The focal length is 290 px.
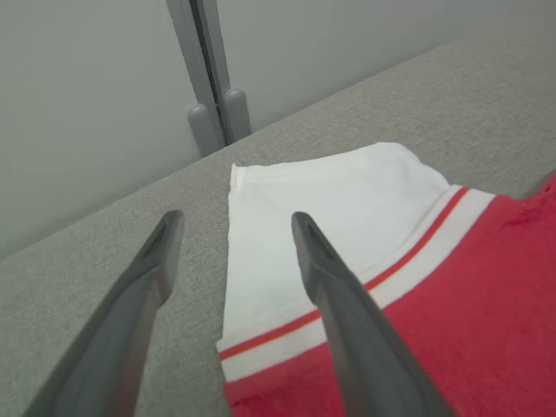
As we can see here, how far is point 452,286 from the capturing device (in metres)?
0.14

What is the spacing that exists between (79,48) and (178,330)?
0.35m

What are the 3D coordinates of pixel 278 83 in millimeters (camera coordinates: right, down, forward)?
(0, -223, 503)

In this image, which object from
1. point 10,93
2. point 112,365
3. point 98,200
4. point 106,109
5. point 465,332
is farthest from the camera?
point 98,200

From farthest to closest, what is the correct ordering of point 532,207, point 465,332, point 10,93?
point 10,93 → point 532,207 → point 465,332

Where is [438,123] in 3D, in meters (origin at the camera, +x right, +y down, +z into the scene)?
(0.115, -0.062, 0.214)

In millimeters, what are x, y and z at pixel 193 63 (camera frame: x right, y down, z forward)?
(-122, -210, 392)

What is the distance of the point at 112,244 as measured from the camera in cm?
18.0

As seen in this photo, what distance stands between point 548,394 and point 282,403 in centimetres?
10.3

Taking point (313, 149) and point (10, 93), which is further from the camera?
point (10, 93)

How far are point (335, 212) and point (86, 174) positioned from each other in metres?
0.42

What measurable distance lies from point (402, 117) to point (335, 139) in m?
0.06

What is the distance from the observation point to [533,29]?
0.29 meters

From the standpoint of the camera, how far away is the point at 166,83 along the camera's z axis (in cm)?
39.0

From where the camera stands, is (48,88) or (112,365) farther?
(48,88)

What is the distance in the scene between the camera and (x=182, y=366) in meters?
0.13

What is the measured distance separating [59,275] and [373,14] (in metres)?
0.58

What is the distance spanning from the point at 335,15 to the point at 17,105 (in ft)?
1.56

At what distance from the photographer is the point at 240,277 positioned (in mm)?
152

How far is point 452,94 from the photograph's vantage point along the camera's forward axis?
234mm

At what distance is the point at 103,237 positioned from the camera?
0.18 metres

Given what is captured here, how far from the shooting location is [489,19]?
64.2 centimetres
